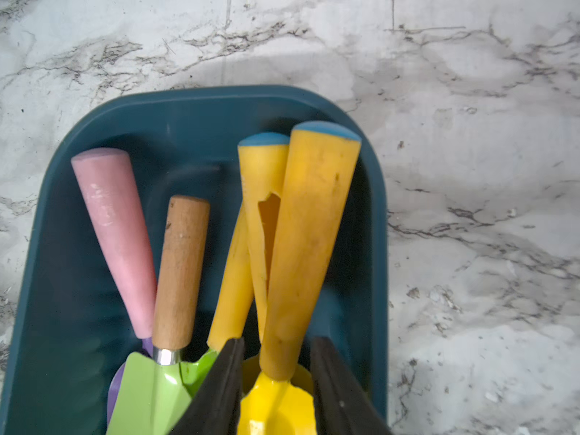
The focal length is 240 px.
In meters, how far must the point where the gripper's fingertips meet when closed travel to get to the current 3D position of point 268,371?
0.012

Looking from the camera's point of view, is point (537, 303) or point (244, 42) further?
point (244, 42)

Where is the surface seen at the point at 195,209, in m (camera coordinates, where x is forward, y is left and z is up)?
(0.130, 0.052, 0.004)

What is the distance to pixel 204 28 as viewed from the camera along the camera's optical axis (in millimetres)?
192

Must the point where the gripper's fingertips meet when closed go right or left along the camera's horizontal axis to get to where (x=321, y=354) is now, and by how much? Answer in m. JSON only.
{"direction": "right", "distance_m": 0.018}

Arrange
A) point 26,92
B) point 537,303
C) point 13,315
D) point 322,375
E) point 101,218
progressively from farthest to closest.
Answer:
1. point 26,92
2. point 13,315
3. point 537,303
4. point 101,218
5. point 322,375

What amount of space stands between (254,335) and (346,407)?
9.9 centimetres

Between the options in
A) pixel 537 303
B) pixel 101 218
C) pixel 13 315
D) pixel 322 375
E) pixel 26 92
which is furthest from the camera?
pixel 26 92

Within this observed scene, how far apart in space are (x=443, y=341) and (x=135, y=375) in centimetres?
18.0

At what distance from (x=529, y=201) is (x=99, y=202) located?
9.22 inches

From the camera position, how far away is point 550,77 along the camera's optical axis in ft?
0.518

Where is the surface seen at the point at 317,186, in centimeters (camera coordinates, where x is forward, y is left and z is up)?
(8.3, -0.9, 1.0)

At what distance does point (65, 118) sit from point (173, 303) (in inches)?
7.71

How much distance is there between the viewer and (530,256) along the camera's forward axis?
147 mm

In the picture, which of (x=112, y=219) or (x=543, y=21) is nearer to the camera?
(x=112, y=219)

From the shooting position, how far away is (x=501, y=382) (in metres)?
0.141

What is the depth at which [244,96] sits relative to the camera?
10.6 centimetres

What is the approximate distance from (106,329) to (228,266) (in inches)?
3.51

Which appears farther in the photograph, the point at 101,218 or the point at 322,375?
the point at 101,218

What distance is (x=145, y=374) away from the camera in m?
0.137

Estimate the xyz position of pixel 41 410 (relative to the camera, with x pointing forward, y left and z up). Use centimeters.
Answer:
(10.9, 12.1, -8.8)

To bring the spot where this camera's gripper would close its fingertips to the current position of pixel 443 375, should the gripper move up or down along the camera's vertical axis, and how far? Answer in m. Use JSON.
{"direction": "down", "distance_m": 0.032}

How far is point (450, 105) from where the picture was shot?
162 mm

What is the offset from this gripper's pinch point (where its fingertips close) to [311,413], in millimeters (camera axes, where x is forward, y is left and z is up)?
(12, -16, -29)

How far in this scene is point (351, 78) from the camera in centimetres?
17.2

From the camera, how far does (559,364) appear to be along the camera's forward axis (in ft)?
0.457

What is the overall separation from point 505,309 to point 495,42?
0.153 meters
